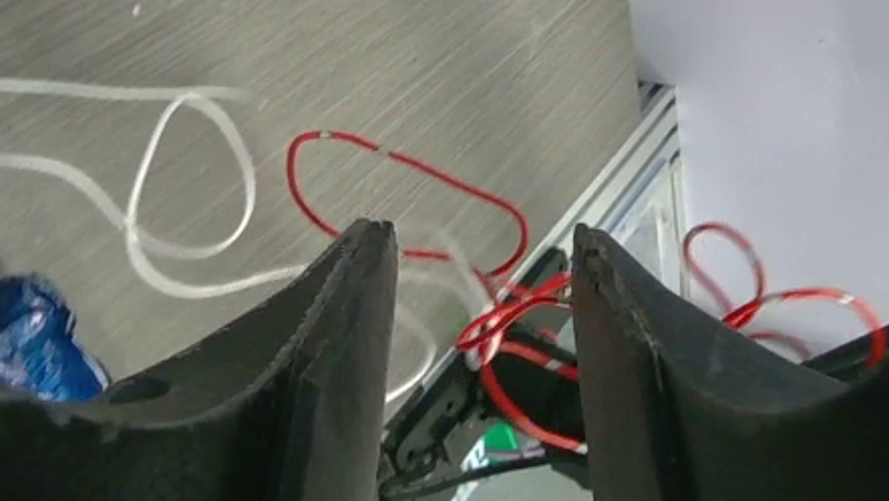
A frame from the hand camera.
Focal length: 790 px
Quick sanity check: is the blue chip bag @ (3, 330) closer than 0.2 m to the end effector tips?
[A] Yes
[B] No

[A] Yes

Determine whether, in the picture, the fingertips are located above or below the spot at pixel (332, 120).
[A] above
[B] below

[B] below

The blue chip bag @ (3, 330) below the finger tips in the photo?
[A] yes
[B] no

[A] yes

